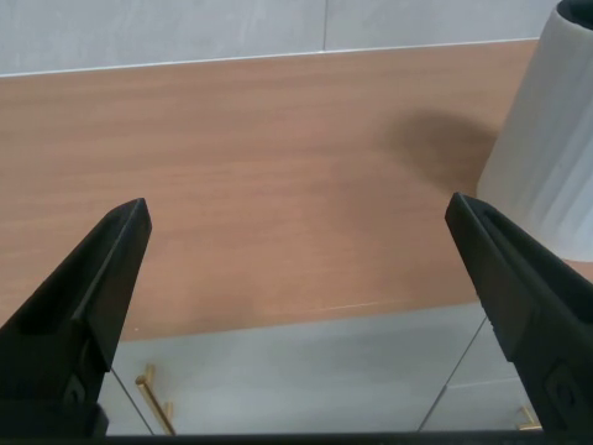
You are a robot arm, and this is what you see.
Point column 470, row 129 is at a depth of 517 mm.
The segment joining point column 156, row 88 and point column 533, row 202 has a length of 493 mm.
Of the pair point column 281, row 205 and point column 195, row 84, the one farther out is point column 195, row 84.
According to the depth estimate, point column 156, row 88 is 572 mm from the camera.
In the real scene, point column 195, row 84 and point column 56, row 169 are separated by 242 mm, point to point.
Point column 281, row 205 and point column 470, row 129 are 280 mm apart.
